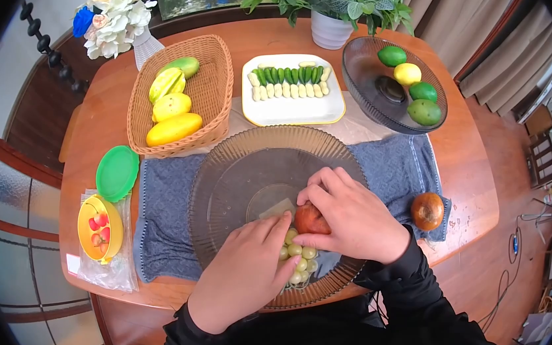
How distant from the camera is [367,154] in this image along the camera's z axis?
1.236 feet

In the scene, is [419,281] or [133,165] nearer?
[419,281]

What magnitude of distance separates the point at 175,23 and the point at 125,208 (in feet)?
2.138

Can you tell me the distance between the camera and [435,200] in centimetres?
27.8

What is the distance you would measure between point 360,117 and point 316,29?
0.867 feet

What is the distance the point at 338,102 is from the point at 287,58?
16.2cm

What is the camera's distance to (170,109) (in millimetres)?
338

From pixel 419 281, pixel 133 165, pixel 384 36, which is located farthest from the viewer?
pixel 384 36

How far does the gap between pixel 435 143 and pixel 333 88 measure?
0.298m

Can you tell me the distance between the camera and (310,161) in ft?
1.223

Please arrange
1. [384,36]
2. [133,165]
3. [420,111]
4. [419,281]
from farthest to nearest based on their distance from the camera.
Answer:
[384,36] > [133,165] > [420,111] > [419,281]

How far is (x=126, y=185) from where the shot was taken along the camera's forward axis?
0.338 metres

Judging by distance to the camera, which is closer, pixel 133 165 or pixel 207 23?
pixel 133 165

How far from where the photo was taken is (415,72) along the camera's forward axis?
32.3 cm

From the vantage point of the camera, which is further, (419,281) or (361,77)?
(361,77)

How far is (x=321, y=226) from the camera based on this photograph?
262 millimetres

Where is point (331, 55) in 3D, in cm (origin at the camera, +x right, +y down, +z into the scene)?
(14.6, -31.5, 47.0)

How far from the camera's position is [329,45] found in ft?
1.508

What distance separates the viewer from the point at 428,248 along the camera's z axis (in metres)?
0.322

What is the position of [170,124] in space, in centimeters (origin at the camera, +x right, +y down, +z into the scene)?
(-18.4, -8.4, 31.5)

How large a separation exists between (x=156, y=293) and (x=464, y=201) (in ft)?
2.421

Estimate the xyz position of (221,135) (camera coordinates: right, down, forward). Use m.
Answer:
(-0.100, -0.069, 0.364)

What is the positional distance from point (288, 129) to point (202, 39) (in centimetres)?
32.9
